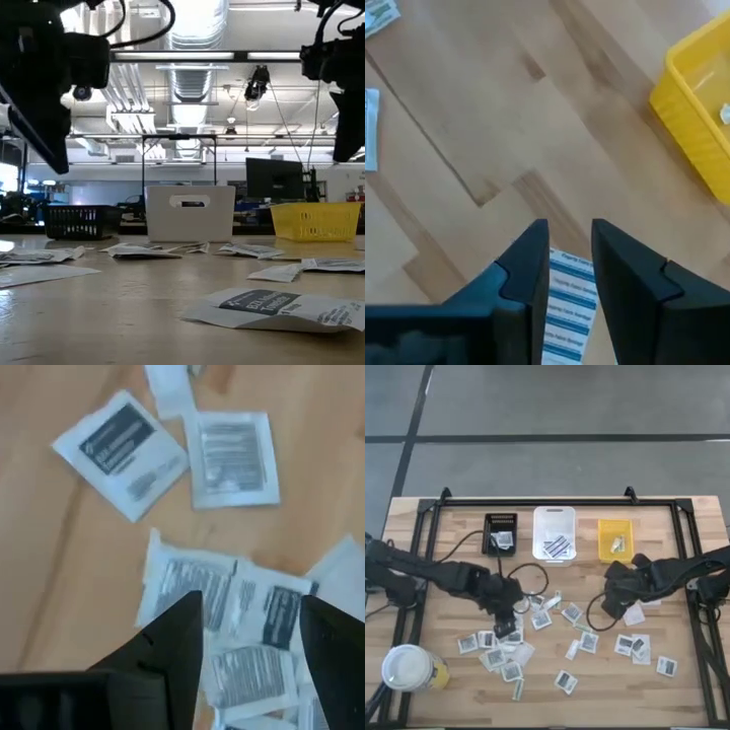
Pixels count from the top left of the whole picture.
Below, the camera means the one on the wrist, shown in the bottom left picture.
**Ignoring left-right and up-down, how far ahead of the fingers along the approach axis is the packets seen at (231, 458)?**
Approx. 10.1 cm.

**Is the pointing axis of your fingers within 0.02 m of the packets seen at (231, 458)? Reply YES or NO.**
NO

